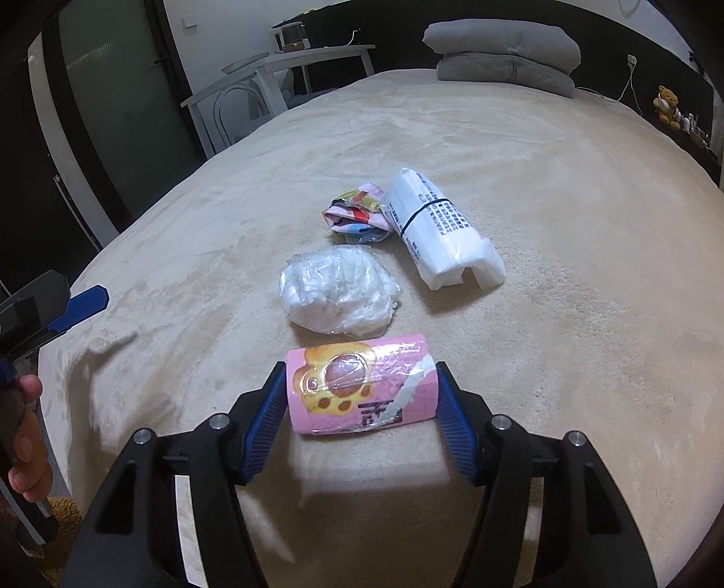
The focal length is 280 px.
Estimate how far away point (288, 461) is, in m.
0.107
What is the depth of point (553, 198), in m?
0.179
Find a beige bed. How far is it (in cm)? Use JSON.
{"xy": [566, 317], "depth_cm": 12.1}
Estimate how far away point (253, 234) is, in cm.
22.7
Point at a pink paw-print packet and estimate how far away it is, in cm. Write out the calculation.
Pixel: (362, 385)
Edges: (357, 341), (368, 431)
Size in pixels = √((368 − 357)² + (431 − 341)²) = 91 px
True size ≈ 3.8 cm
Distance from the camera = focal length × true size ÷ size in pixels = 280 × 3.8 ÷ 91 = 11.7 cm
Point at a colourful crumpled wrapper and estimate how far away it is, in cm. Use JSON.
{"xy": [358, 213], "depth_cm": 17.9}
